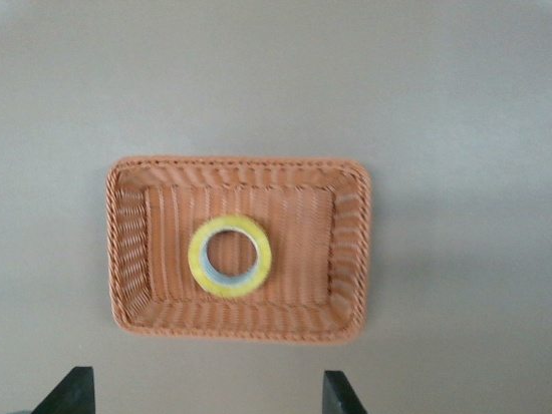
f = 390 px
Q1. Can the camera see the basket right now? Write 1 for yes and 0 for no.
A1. 1

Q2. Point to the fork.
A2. No fork in view, so I can't say.

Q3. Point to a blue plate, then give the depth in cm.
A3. No blue plate in view, so I can't say.

